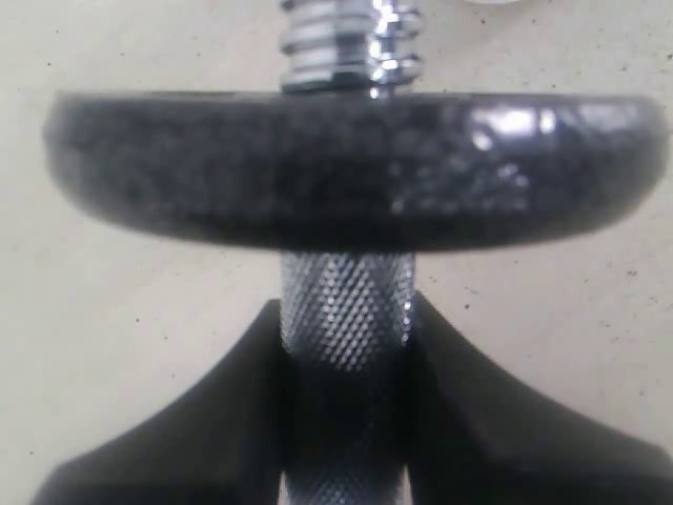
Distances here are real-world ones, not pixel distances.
Input: how far is it the spot at x=354, y=438 to the spot at x=636, y=209
Answer in a sentence.
Output: Taking depth into account, the spot at x=354, y=438 and the spot at x=636, y=209 are 5 inches apart.
Input: how far away is the spot at x=292, y=438 from the camera in this shot
Answer in a sentence.
Output: The spot at x=292, y=438 appears at a camera distance of 4 inches.
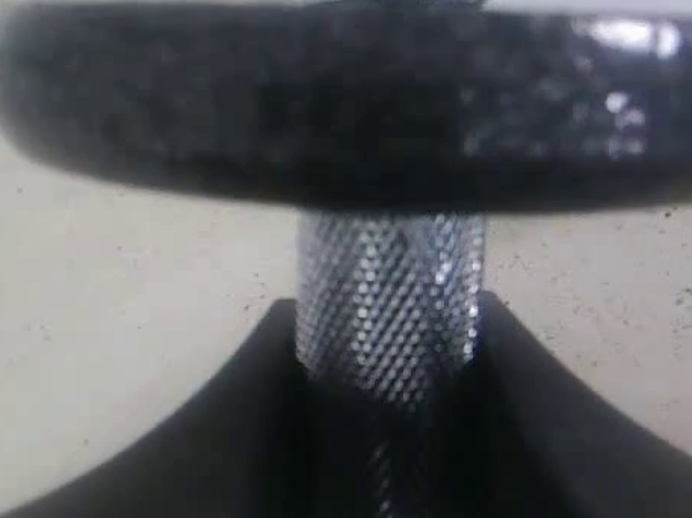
Input: how far is it the spot at x=85, y=243 to the spot at x=375, y=431
Answer in a sentence.
Output: Taking depth into account, the spot at x=85, y=243 and the spot at x=375, y=431 are 8 inches apart.
Input: how far away is the spot at x=85, y=243 from the camera in this shot
Answer in a sentence.
Output: The spot at x=85, y=243 appears at a camera distance of 11 inches.
